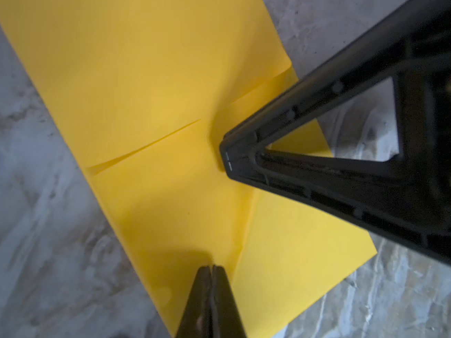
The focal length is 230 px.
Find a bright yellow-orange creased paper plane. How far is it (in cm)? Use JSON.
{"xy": [136, 22], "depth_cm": 9.3}
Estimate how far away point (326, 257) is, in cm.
10.9
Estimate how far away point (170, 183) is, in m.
0.094
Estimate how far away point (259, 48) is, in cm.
10.4
